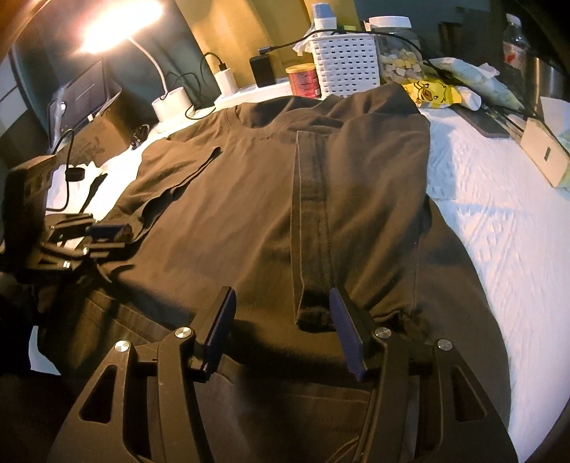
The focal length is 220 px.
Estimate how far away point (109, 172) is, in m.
0.380
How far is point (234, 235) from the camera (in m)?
0.172
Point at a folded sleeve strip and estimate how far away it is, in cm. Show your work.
Pixel: (314, 228)
Edge pixels: (291, 232), (328, 230)
Size in pixels = √((328 − 291)² + (232 − 230)²) = 37 px
Real size ≈ 2.6 cm
Depth = focal length × real size ÷ size in pixels = 220 × 2.6 ÷ 37 = 15.5 cm
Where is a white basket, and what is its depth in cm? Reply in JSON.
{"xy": [346, 68], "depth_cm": 24.1}
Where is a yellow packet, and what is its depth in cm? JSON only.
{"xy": [431, 93], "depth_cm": 20.8}
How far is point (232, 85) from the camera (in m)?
0.370
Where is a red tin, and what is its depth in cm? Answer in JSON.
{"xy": [303, 80], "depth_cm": 29.8}
